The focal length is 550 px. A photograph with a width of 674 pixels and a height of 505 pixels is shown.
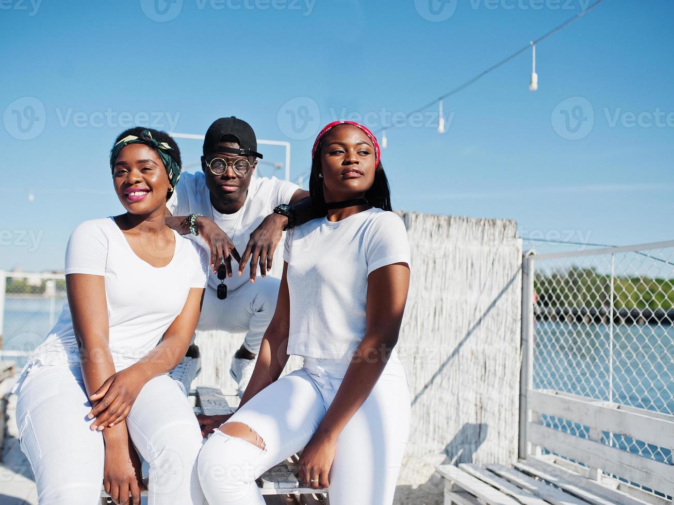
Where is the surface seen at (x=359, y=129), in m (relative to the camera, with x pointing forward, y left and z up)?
(2.36, -0.10, 0.53)

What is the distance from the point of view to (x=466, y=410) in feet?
13.8

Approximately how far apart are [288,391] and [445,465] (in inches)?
92.1

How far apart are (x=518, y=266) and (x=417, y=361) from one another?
42.5 inches

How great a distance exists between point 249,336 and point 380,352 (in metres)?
1.65

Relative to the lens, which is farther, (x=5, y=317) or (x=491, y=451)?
(x=5, y=317)

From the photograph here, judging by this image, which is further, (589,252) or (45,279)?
(45,279)

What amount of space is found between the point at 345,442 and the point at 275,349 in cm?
61

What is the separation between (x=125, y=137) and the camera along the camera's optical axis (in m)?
2.36

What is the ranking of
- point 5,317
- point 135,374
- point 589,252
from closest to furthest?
point 135,374, point 589,252, point 5,317

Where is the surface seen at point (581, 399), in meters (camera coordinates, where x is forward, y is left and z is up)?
(3.80, -1.67, -1.00)

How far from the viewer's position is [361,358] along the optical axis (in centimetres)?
204

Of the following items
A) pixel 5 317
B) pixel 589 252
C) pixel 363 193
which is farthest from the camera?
pixel 5 317

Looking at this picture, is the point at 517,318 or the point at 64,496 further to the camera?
the point at 517,318

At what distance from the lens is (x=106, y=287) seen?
7.27 ft

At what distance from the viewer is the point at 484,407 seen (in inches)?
166

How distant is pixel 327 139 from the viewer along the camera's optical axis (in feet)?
7.75

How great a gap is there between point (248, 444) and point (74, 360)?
81cm

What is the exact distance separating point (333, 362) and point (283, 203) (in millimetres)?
1064

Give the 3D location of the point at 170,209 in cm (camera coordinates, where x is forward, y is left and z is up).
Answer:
(311, 93, 24)

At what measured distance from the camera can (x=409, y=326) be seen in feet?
13.6

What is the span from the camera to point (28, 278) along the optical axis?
6.68 metres

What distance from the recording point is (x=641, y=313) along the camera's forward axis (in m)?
3.27
